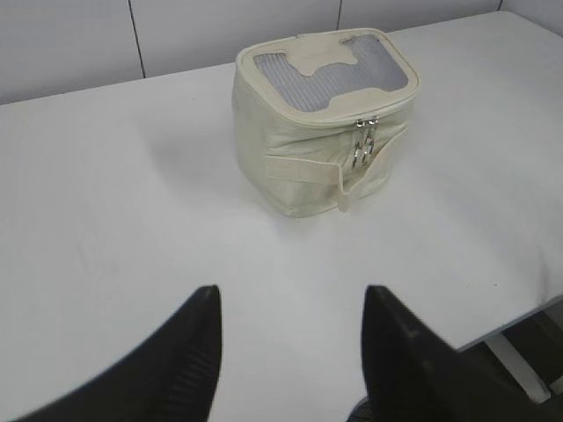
I'd like to know the distance between the point at [155, 360] and the point at [54, 99]. In meters, please.
=> 0.592
Give the depth of the point at [155, 360] relative to the camera. In meters, please.
=> 0.079
depth of the point at [205, 14] relative to the point at [177, 269], how much more
In meters, please.
=> 0.242
The point at [81, 309] further away than the point at [150, 65]?
=> No
